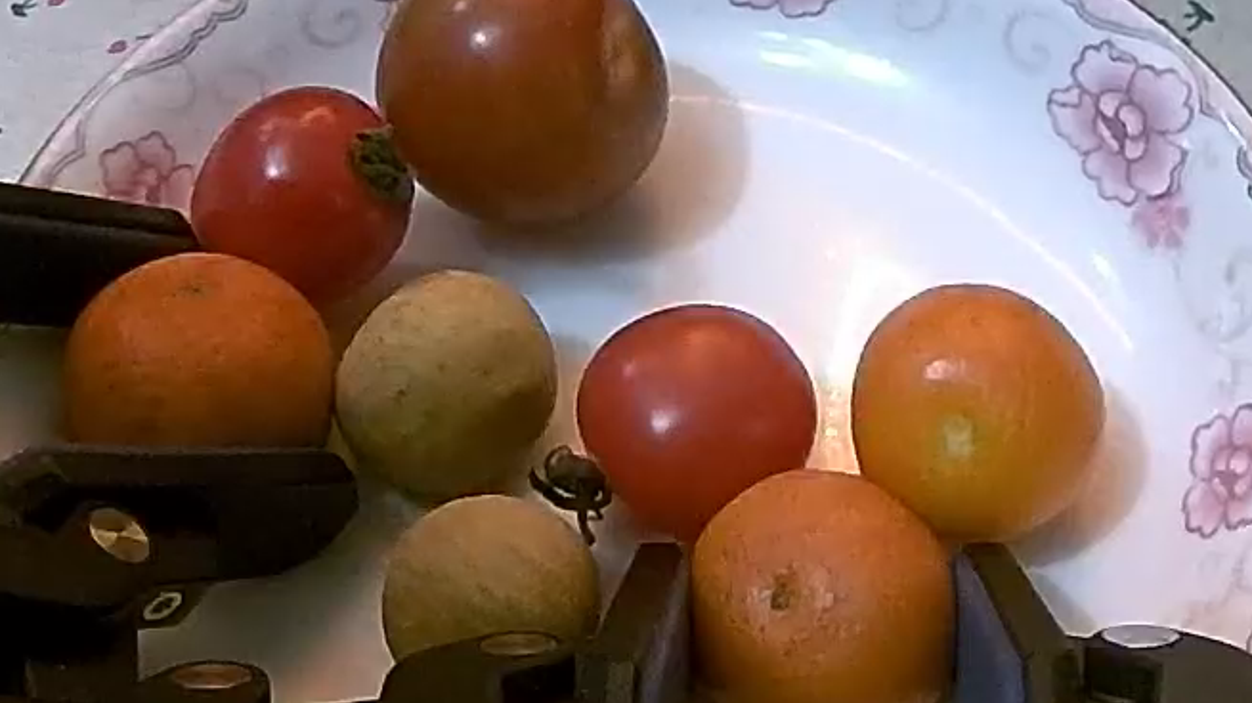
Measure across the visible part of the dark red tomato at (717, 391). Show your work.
Physical size ≈ 2.7 cm
Edges: (602, 470), (789, 344)
Size in the image = √((789 − 602)² + (470 − 344)²) = 225 px
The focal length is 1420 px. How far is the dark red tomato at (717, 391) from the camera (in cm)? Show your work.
Depth = focal length × physical size / size in the image = 1420 × 2.7 / 225 = 17.0 cm
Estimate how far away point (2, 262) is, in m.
0.151
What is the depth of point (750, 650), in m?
0.141
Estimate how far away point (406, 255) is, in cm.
20.4
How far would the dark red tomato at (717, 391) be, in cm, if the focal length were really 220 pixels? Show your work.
Depth = focal length × physical size / size in the image = 220 × 2.7 / 225 = 2.6 cm
